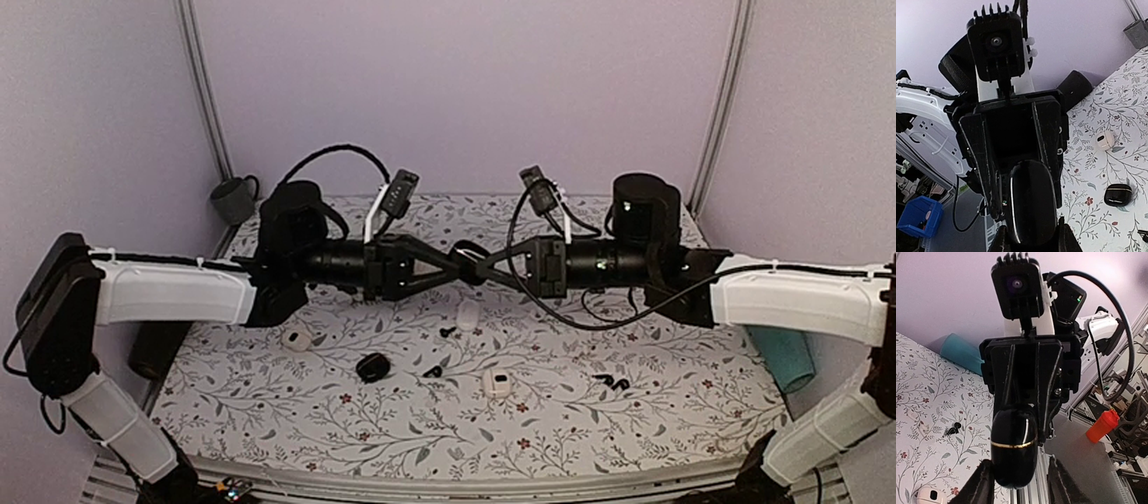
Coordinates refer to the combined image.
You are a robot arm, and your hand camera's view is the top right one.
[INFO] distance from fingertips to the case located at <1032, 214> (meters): 0.023
